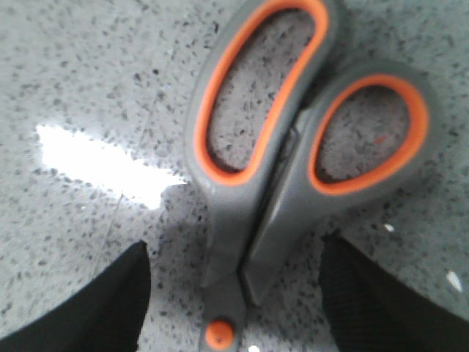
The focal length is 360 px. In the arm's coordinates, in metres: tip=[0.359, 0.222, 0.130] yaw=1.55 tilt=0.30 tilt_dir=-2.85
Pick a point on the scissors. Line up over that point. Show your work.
Scissors: pixel (256, 183)
Spot straight below the gripper: (240, 258)
Gap right in the image ≈ 0.006 m
Gap up in the image ≈ 0.026 m
Image right, in the arm's axes = (cos(yaw), sin(yaw)) = (cos(1.55), sin(1.55)) = (0.021, 1.000)
Image up, in the arm's axes = (-sin(yaw), cos(yaw)) = (-1.000, 0.021)
Move = gap right * image right + gap up * image up = 0.006 * (0.021, 1.000) + 0.026 * (-1.000, 0.021) = (-0.026, 0.007) m
Goal = tip + move = (0.359, 0.222) + (-0.026, 0.007) = (0.333, 0.229) m
Distance to move = sqrt((-0.026)^2 + 0.007^2) = 0.027 m
Lined up before the move (within 0.02 m)? 0.027 >= 0.02, so no
